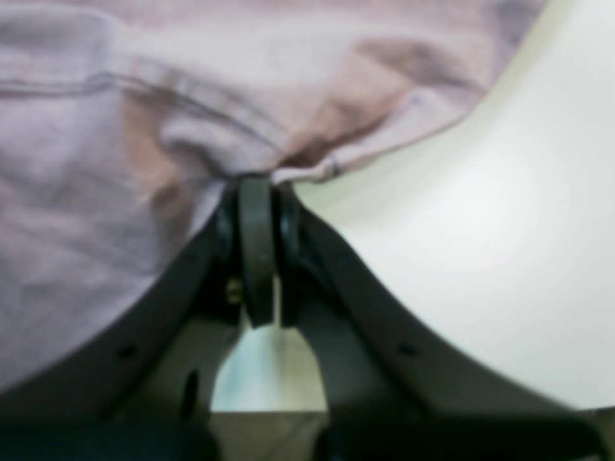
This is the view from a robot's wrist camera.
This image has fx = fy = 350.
### Quick one: depth of the spot at pixel (102, 225)?
A: 4.7 centimeters B: 6.9 centimeters C: 3.2 centimeters D: 10.2 centimeters
D

### Tell me: the spot at pixel (63, 203) or the spot at pixel (472, 334), which is nearer the camera?
A: the spot at pixel (63, 203) B: the spot at pixel (472, 334)
A

### Taking 20 centimeters as the threshold, is the spot at pixel (457, 226) beyond it from the camera?
A: No B: Yes
A

### Depth reading at the spot at pixel (458, 267)?
A: 11.7 centimeters B: 17.2 centimeters C: 25.3 centimeters
A

### Tell me how far it is between the spot at pixel (457, 226) and the spot at pixel (472, 334).
A: 1.8 centimeters B: 3.7 centimeters
B

